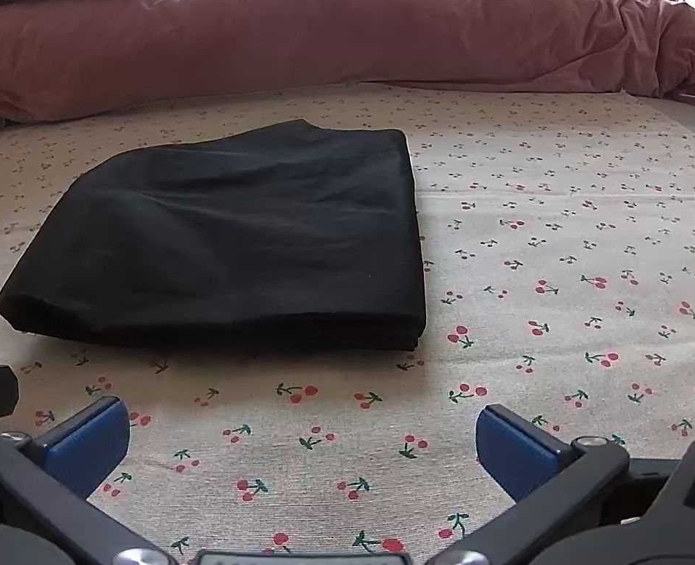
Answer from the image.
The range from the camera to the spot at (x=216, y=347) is 11 inches.
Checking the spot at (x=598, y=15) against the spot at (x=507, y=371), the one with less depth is the spot at (x=507, y=371).
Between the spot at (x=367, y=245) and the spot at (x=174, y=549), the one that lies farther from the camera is the spot at (x=367, y=245).
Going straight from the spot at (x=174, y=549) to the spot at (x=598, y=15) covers 37 inches.
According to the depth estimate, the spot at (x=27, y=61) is 25 inches from the camera.
